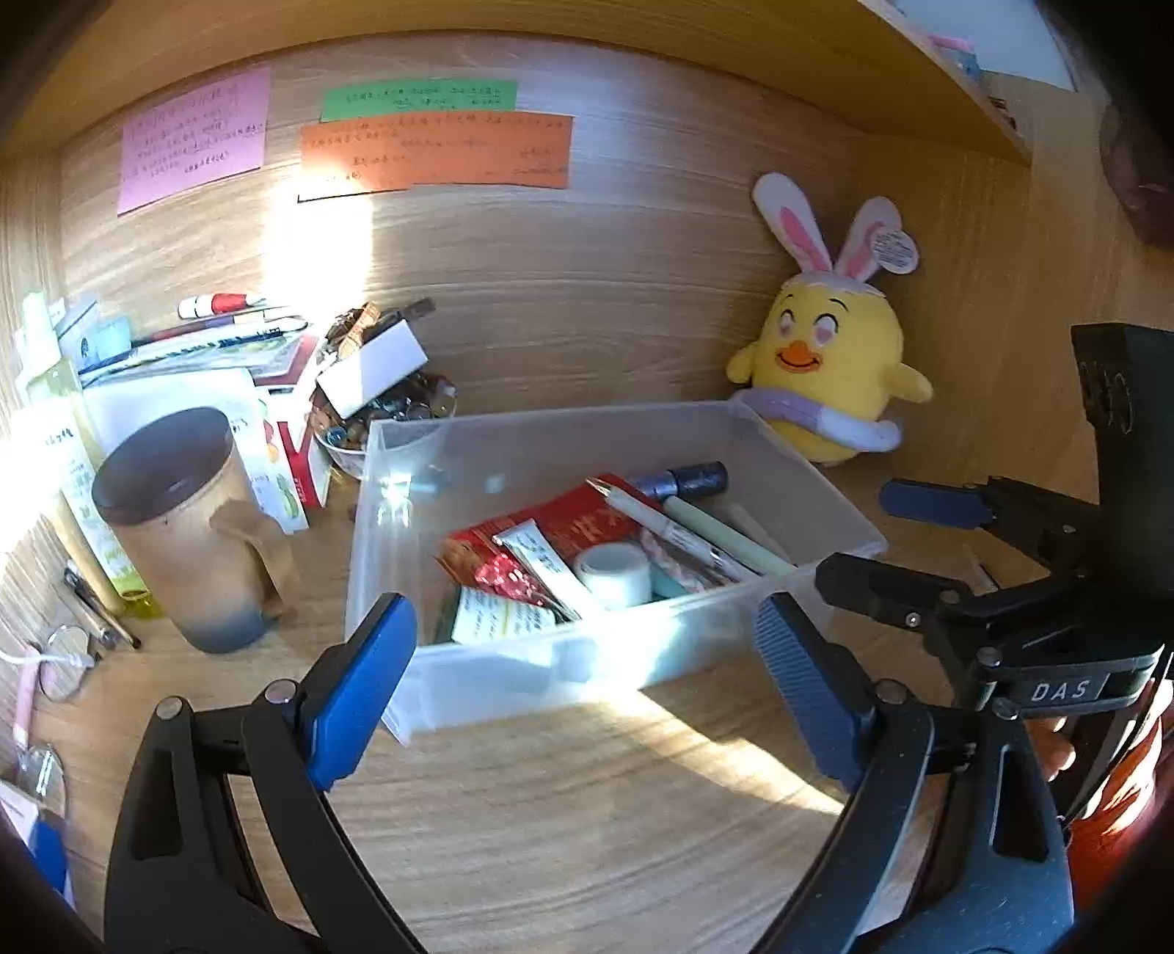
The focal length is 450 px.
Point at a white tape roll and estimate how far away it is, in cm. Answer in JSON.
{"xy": [615, 569], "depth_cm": 22.1}
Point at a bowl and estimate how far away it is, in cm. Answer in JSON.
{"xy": [344, 448], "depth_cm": 27.0}
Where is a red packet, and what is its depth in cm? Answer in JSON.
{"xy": [587, 525], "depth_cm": 27.0}
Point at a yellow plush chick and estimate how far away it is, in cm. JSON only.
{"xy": [829, 366], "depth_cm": 33.0}
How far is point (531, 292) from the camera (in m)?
0.349
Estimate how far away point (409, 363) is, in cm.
27.6
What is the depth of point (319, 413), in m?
0.274
